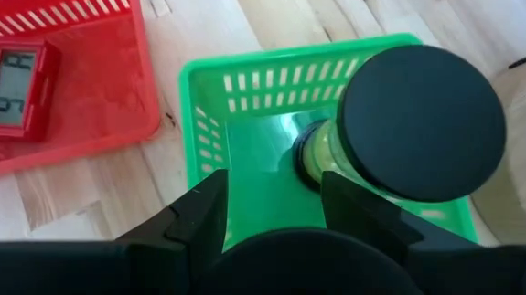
line length the green basket @ (256, 149) to the small red clock @ (9, 89) (millimeters): 154
the green basket range from camera (millimeters): 182
depth reading for the black-lidded jar (millimeters): 79
the black-lidded jar - width (millimeters): 44
